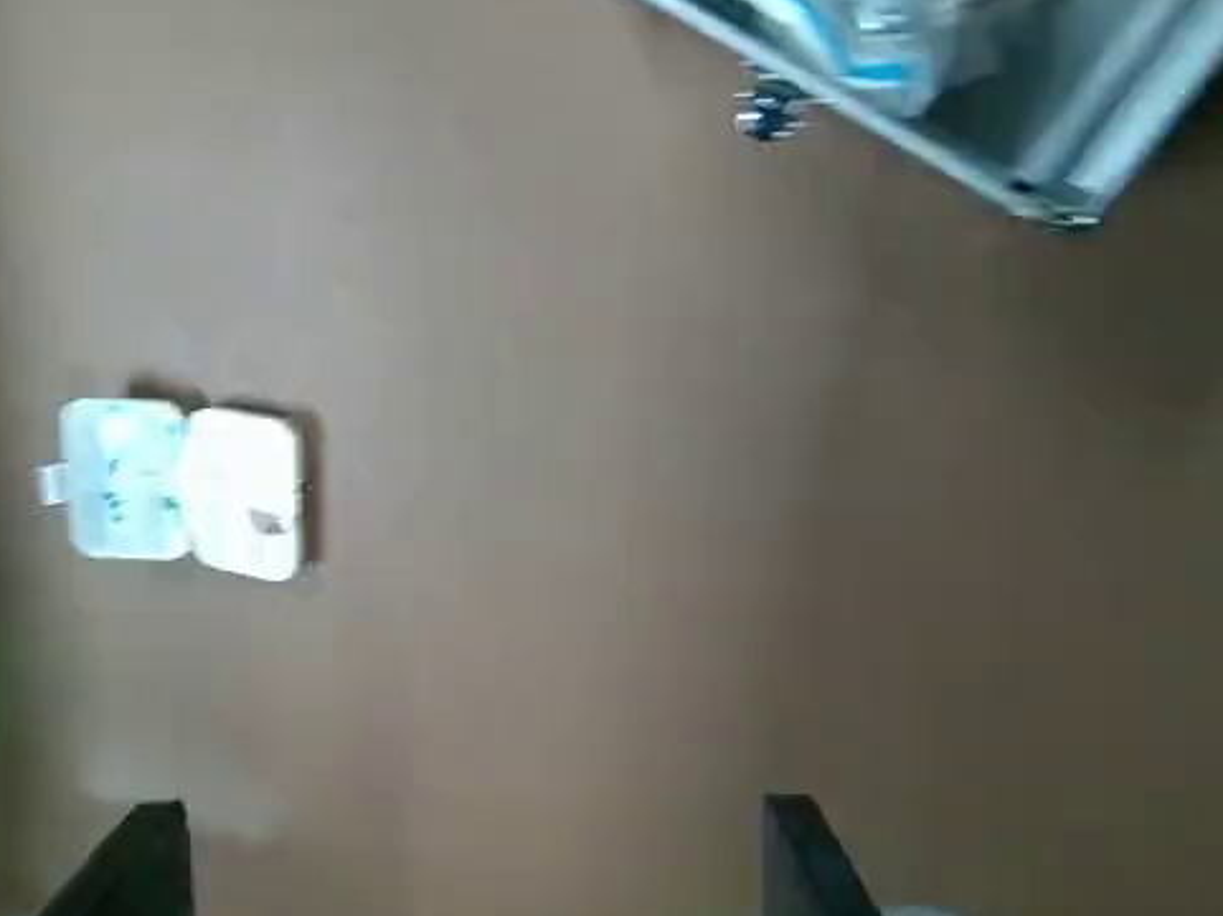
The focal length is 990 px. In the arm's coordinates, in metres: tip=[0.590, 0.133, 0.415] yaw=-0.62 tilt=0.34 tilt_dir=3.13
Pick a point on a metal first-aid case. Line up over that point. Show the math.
Metal first-aid case: pixel (1051, 135)
Spot straight below the gripper: (739, 340)
Offset right in the picture ≈ 0.137 m
Offset up in the picture ≈ 0.104 m
Picture right, in the arm's axes = (cos(yaw), sin(yaw)) = (cos(-0.62), sin(-0.62)) = (0.814, -0.581)
Picture up, in the arm's axes = (-sin(yaw), cos(yaw)) = (0.581, 0.814)
Move = offset right × picture right + offset up × picture up = 0.137 × (0.814, -0.581) + 0.104 × (0.581, 0.814) = (0.172, 0.005) m
Goal = tip + move = (0.590, 0.133) + (0.172, 0.005) = (0.762, 0.138) m
Distance to move = √(0.172² + 0.005²) = 0.172 m
Lined up to begin with (within 0.02 m)? 0.172 ≥ 0.02, so no
